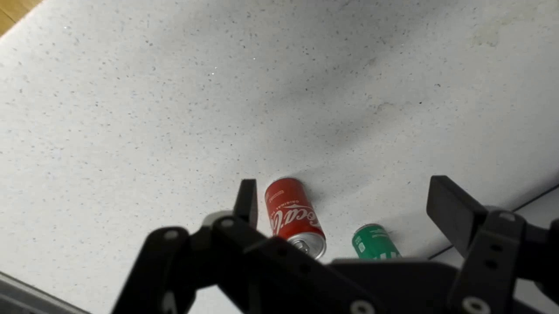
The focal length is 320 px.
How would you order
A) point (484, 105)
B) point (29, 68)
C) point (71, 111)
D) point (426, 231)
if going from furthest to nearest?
point (426, 231) > point (484, 105) > point (71, 111) > point (29, 68)

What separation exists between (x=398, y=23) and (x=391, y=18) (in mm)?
10

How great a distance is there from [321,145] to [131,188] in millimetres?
241

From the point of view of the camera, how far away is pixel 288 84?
1.175 ft

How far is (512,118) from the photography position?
0.448 m

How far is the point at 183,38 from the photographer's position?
1.028 feet

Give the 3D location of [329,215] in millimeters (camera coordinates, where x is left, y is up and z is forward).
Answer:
(-69, -93, 475)

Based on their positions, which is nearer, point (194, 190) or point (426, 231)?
point (194, 190)

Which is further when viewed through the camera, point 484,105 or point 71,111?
point 484,105

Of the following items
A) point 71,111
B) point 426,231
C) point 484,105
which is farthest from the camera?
point 426,231

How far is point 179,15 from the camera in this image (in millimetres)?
303

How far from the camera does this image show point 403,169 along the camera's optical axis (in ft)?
1.500

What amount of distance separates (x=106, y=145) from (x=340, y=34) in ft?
0.930

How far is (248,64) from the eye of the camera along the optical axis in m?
0.338

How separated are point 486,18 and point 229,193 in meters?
0.371

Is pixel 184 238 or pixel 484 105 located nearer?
pixel 184 238

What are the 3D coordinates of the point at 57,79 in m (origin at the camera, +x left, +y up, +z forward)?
(0.219, 0.072, 0.310)

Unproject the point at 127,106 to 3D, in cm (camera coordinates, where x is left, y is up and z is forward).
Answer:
(16.4, 5.0, 33.7)

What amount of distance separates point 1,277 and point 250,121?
38.4 centimetres

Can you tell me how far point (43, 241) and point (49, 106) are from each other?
0.621ft

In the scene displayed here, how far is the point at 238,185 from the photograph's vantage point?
415 millimetres

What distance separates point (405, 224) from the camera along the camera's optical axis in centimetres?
51.9

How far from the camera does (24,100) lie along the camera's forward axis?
0.314 meters
